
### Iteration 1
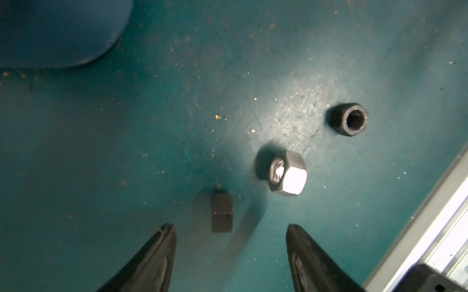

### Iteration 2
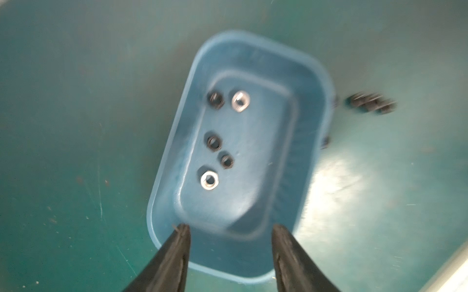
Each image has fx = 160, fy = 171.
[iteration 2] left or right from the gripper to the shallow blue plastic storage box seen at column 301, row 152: right
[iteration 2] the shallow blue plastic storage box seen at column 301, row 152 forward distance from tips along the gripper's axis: 5 in
